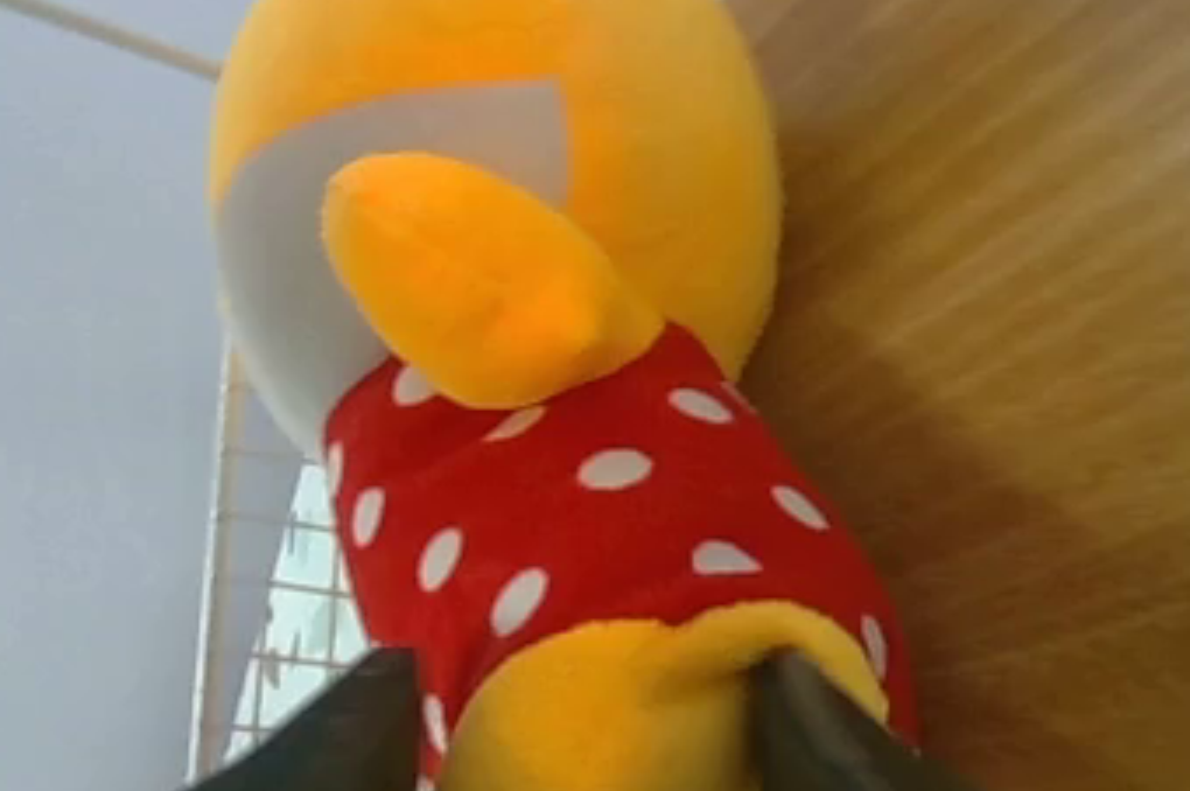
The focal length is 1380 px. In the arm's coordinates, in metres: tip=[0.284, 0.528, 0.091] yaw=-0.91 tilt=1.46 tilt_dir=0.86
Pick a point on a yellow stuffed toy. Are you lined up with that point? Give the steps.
Yellow stuffed toy: at (491, 176)
Going straight down, the gripper lands at: (581, 680)
Offset right in the picture ≈ 0.008 m, ignoring height (the point only appears left of the landing spot because of the viewpoint)
Offset up in the picture ≈ 0.056 m
Picture right, in the arm's axes = (cos(yaw), sin(yaw)) = (cos(-0.91), sin(-0.91)) = (0.614, -0.790)
Picture up, in the arm's axes = (-sin(yaw), cos(yaw)) = (0.790, 0.614)
Move = offset right × picture right + offset up × picture up = 0.008 × (0.614, -0.790) + 0.056 × (0.790, 0.614) = (0.049, 0.028) m
Goal = tip + move = (0.284, 0.528) + (0.049, 0.028) = (0.333, 0.556) m
Distance to move = √(0.049² + 0.028²) = 0.056 m
Lined up (within 0.02 m)? 0.056 ≥ 0.02, so no
